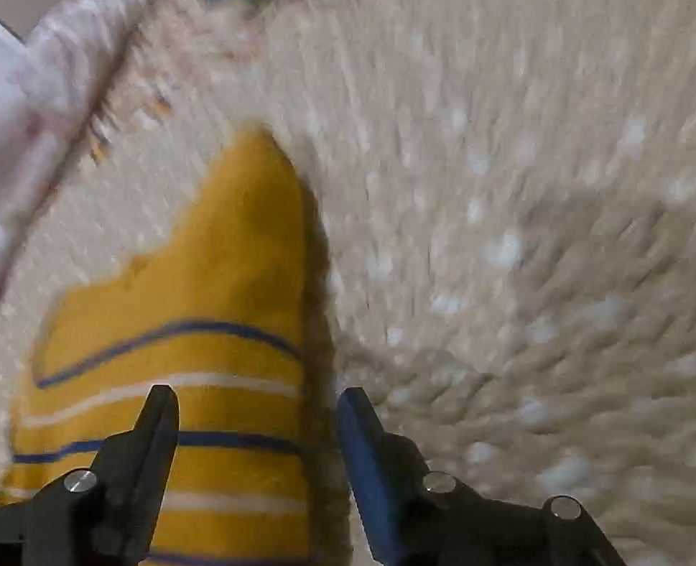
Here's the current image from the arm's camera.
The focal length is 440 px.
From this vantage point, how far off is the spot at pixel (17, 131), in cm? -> 50.9
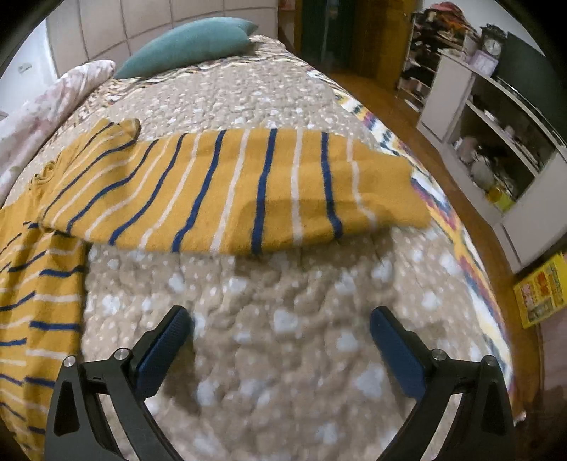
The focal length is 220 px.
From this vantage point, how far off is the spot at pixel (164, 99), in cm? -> 25.9
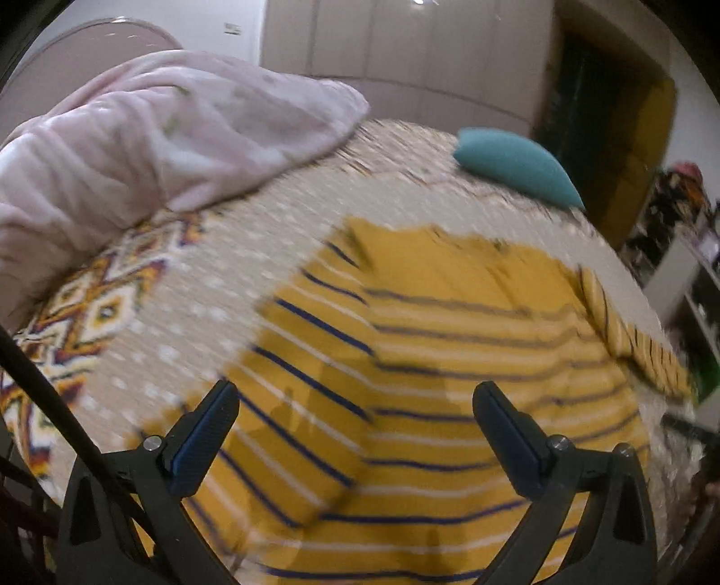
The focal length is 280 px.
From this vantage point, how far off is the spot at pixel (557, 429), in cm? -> 17.5
